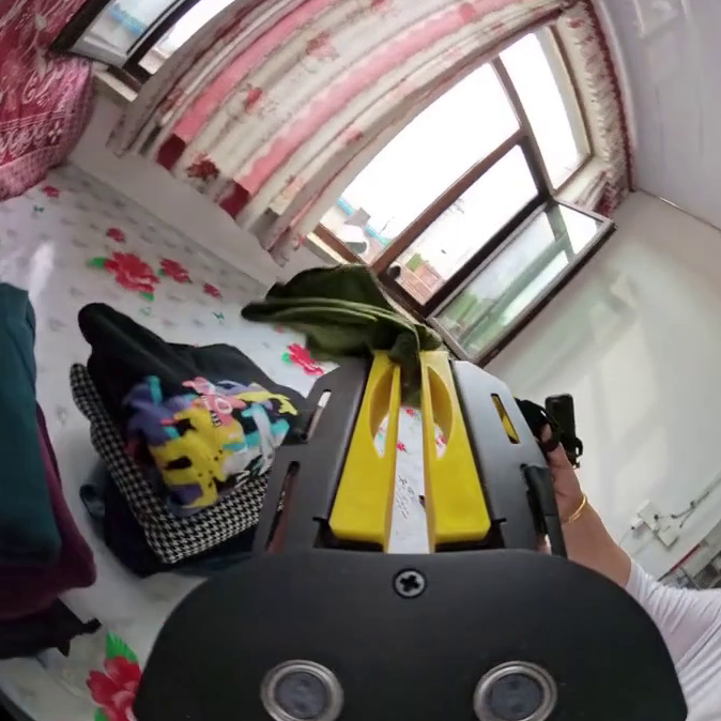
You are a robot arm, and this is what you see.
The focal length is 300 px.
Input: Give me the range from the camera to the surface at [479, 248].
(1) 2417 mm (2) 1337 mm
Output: 1
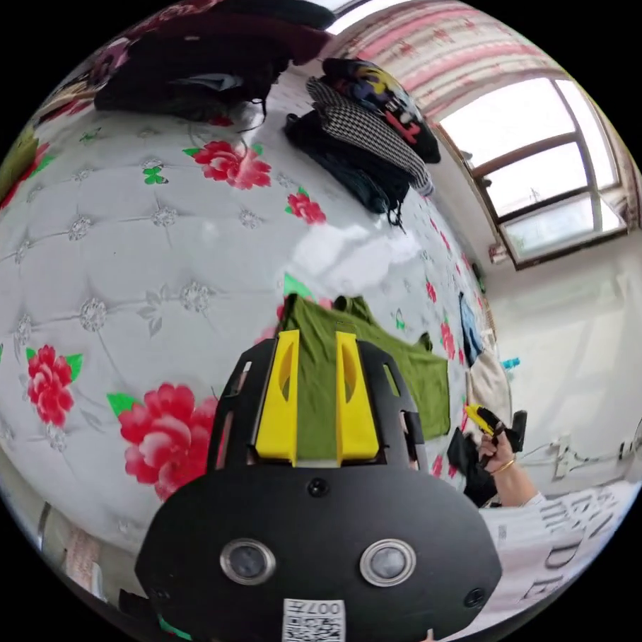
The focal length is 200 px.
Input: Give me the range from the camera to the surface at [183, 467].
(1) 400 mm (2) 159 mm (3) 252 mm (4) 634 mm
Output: 2
